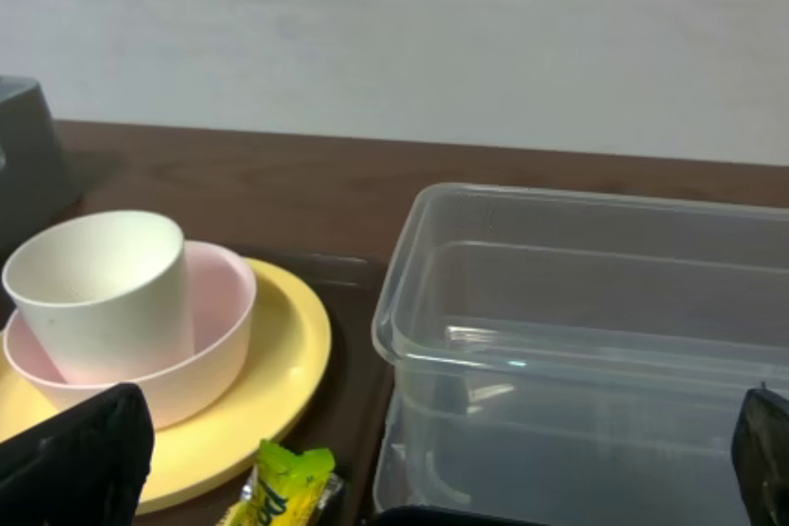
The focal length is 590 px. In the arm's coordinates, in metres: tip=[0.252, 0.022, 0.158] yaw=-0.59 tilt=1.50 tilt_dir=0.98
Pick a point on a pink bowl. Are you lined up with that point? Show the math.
Pink bowl: at (181, 388)
Where the gripper would land if it went straight down: below the image
Gap right in the image ≈ -0.123 m
Gap up in the image ≈ 0.140 m
Image right, in the arm's axes = (cos(yaw), sin(yaw)) = (cos(-0.59), sin(-0.59)) = (0.831, -0.556)
Image up, in the arm's axes = (-sin(yaw), cos(yaw)) = (0.556, 0.831)
Move = gap right · image right + gap up · image up = -0.123 · (0.831, -0.556) + 0.140 · (0.556, 0.831) = (-0.024, 0.185) m
New position = tip + move = (0.252, 0.022) + (-0.024, 0.185) = (0.228, 0.207) m
Distance to move = √((-0.024)² + 0.185²) = 0.187 m
Lined up (within 0.02 m)? 0.187 ≥ 0.02, so no
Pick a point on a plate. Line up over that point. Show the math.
Plate: at (207, 446)
Where the gripper would land if it went straight down: below the image
Gap right in the image ≈ -0.113 m
Gap up in the image ≈ 0.130 m
Image right, in the arm's axes = (cos(yaw), sin(yaw)) = (cos(-0.59), sin(-0.59)) = (0.831, -0.556)
Image up, in the arm's axes = (-sin(yaw), cos(yaw)) = (0.556, 0.831)
Move = gap right · image right + gap up · image up = -0.113 · (0.831, -0.556) + 0.130 · (0.556, 0.831) = (-0.022, 0.171) m
New position = tip + move = (0.252, 0.022) + (-0.022, 0.171) = (0.230, 0.193) m
Distance to move = √((-0.022)² + 0.171²) = 0.172 m
Lined up before the move (within 0.02 m)? 0.172 ≥ 0.02, so no
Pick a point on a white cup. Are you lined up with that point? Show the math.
White cup: at (94, 278)
Where the gripper would land if it went straight down: below the image
Gap right in the image ≈ -0.171 m
Gap up in the image ≈ 0.174 m
Image right, in the arm's axes = (cos(yaw), sin(yaw)) = (cos(-0.59), sin(-0.59)) = (0.831, -0.556)
Image up, in the arm's axes = (-sin(yaw), cos(yaw)) = (0.556, 0.831)
Move = gap right · image right + gap up · image up = -0.171 · (0.831, -0.556) + 0.174 · (0.556, 0.831) = (-0.045, 0.240) m
New position = tip + move = (0.252, 0.022) + (-0.045, 0.240) = (0.207, 0.262) m
Distance to move = √((-0.045)² + 0.240²) = 0.244 m
Lined up (within 0.02 m)? 0.244 ≥ 0.02, so no
